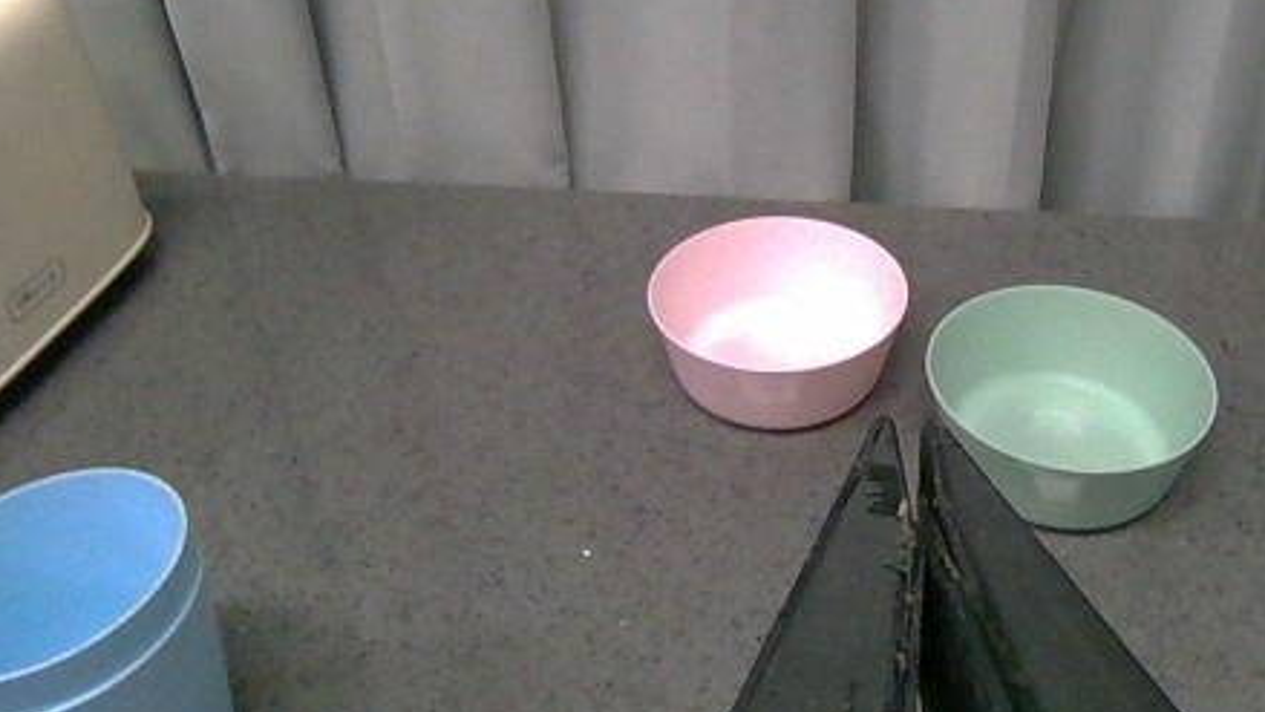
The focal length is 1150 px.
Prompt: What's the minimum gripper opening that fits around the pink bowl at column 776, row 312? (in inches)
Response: 4.4 inches.

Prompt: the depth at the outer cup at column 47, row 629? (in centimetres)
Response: 35.2 centimetres.

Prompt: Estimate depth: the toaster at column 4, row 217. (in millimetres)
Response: 515 millimetres.

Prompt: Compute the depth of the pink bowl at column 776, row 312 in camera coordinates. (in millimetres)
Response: 577 millimetres.

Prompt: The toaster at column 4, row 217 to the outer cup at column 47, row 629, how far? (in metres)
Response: 0.240 metres.

